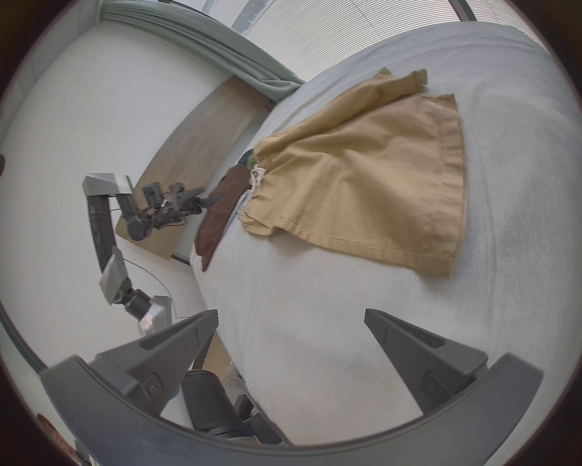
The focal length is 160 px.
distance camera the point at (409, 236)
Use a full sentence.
The point at (409, 236) has a depth from the camera of 11.4 centimeters.

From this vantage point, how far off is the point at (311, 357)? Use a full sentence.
The point at (311, 357) sits 13.2 centimeters from the camera.

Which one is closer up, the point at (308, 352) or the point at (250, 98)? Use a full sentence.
Between the point at (250, 98) and the point at (308, 352), the nearer to the camera turns out to be the point at (308, 352).

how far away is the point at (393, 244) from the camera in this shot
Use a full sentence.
The camera depth at the point at (393, 244) is 12.4 centimeters.

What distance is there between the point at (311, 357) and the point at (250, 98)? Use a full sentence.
In the real scene, the point at (311, 357) and the point at (250, 98) are separated by 157.5 centimeters, point to point.

